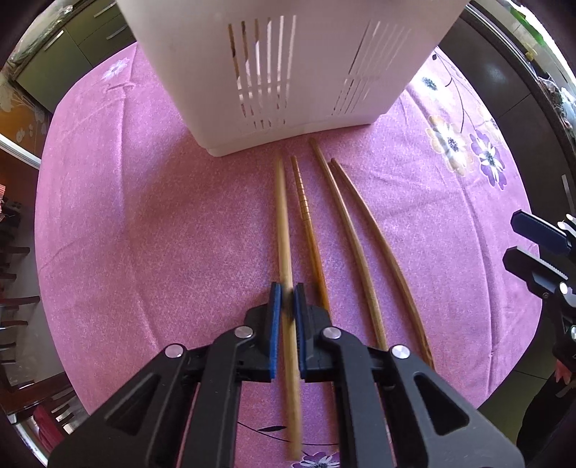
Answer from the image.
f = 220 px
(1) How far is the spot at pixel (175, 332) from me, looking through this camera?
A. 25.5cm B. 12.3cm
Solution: B
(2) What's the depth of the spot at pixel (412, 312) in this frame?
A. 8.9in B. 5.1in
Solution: B
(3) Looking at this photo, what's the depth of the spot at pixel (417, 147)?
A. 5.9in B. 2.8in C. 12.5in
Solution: A
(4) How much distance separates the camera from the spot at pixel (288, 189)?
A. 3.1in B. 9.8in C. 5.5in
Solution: C
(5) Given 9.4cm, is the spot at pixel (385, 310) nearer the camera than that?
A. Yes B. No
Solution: B
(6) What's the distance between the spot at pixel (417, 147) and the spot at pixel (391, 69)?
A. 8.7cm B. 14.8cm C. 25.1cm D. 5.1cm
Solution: A
